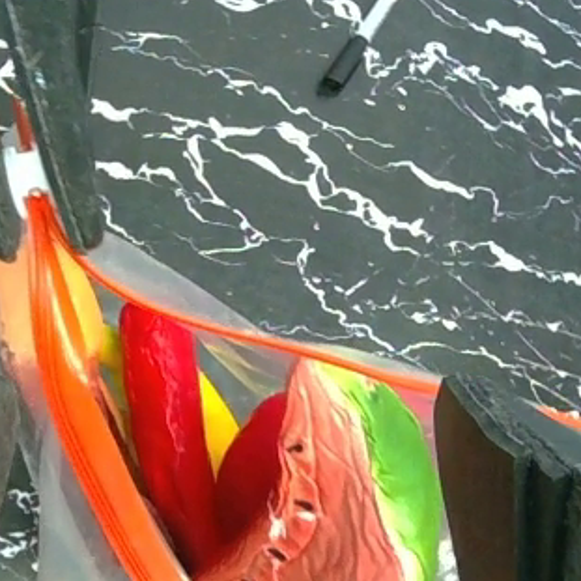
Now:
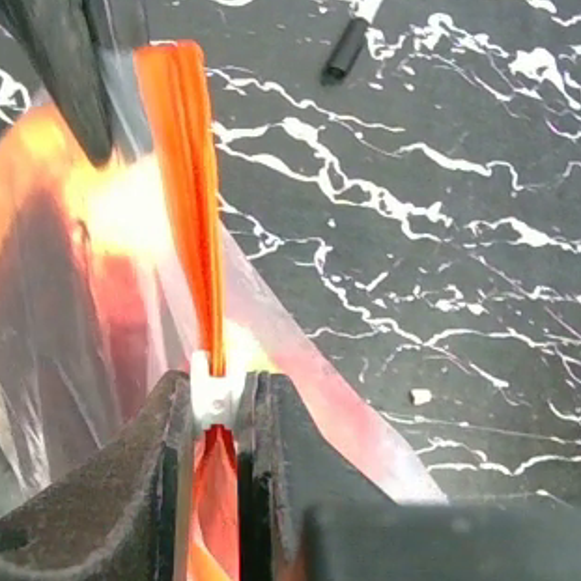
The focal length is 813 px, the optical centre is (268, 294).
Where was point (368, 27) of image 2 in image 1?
[367, 46]
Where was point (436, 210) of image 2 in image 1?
[418, 226]
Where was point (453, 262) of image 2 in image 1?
[430, 277]
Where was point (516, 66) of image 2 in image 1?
[505, 99]
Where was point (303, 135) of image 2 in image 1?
[296, 140]
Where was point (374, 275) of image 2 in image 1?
[353, 281]
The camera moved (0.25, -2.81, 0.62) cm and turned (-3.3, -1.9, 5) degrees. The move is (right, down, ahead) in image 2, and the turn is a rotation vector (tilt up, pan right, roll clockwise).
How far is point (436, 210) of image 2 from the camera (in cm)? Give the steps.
Match in image 1: (418, 226)
Lens distortion: small
Corrected for the turn = (418, 226) rotated by (3.3, 1.9, -5) degrees = (439, 164)
Disparity in y = 164 - 210 = -46 px
Pixels from centre = 164 - 294 = -130 px
Depth = (focal length × move down - pixels from centre × move ahead) / disparity = (813 × (-2.81) - (-130) × 0.62) / (-46) = (-2284.53 - (-80.6)) / (-46) = -2203.93 / (-46) = 47.9 cm
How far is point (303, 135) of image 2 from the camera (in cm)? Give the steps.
Match in image 1: (296, 140)
Lens distortion: small
Corrected for the turn = (296, 140) rotated by (3.3, 1.9, -5) degrees = (308, 88)
Disparity in y = 88 - 135 = -47 px
Pixels from centre = 88 - 294 = -206 px
Depth = (focal length × move down - pixels from centre × move ahead) / disparity = (813 × (-2.81) - (-206) × 0.62) / (-47) = (-2284.53 - (-127.72)) / (-47) = -2156.81 / (-47) = 45.9 cm
